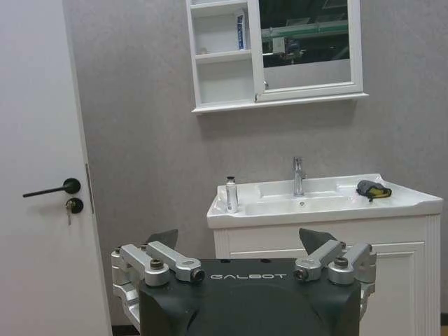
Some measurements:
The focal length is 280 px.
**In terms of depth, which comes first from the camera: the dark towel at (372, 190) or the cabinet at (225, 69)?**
the dark towel

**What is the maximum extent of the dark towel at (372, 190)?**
0.14 m

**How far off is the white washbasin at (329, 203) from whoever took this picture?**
1.25 m

